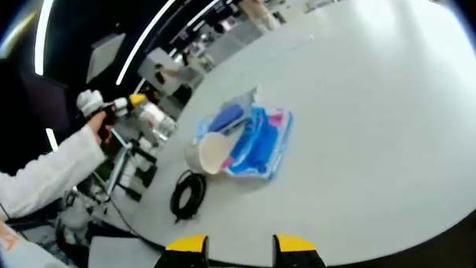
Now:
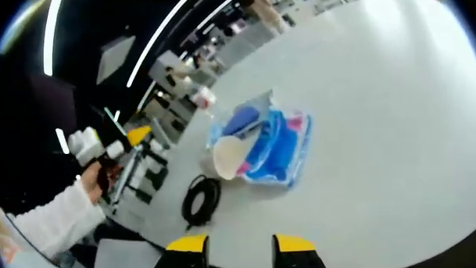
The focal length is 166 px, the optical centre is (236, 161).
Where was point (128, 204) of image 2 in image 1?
[118, 202]
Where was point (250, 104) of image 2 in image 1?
[235, 101]
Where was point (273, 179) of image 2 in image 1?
[254, 172]
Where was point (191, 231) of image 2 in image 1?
[179, 224]
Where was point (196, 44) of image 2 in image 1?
[186, 41]
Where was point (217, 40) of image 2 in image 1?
[207, 37]
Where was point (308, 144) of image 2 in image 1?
[288, 139]
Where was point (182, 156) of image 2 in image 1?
[170, 153]
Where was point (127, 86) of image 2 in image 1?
[117, 84]
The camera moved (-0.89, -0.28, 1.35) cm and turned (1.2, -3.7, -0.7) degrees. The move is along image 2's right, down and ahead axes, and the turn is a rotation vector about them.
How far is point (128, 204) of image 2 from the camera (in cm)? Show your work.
Match in image 1: (118, 202)
Lens distortion: too large to triangulate
Depth by eye: about 154.4 cm
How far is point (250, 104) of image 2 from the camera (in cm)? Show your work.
Match in image 1: (235, 101)
Lens distortion: small
With the camera's turn undone = (235, 101) rotated by (-1.2, 3.7, 0.7) degrees = (246, 105)
Disparity in x = 246 - 250 = -4 px, too small to triangulate
Depth by eye: about 40.7 cm
